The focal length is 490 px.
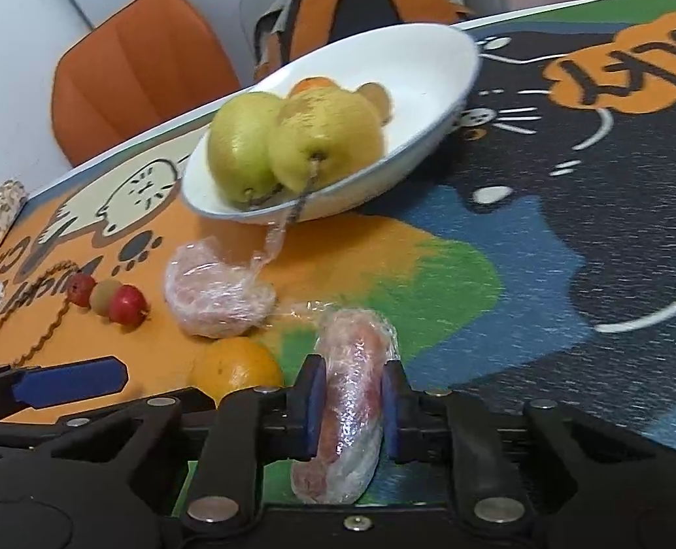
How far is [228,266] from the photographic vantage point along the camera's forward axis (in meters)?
0.266

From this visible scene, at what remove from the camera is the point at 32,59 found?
0.956 metres

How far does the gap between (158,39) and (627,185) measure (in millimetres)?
1090

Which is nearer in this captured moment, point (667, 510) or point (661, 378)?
point (667, 510)

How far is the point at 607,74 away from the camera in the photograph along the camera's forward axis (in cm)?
25.0

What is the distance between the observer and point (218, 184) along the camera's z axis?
0.284 m

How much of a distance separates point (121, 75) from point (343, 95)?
104.3 centimetres

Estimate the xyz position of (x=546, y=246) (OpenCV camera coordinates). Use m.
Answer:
(0.089, -0.011, 0.195)

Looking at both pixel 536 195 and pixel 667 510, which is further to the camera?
pixel 536 195

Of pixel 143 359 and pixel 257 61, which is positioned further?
pixel 257 61

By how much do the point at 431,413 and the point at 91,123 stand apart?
120.2 cm

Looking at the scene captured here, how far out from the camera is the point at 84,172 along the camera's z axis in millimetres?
618

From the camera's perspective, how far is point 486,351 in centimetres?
17.7

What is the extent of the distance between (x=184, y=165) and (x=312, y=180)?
0.264 meters

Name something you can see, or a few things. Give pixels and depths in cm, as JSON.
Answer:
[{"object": "bowl", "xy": [428, 68], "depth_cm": 30.4}, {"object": "orange", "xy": [235, 366], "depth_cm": 18.9}]

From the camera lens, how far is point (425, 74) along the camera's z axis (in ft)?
1.007

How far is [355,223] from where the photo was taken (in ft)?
0.862

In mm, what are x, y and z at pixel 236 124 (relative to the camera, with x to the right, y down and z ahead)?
(-60, -87, 273)
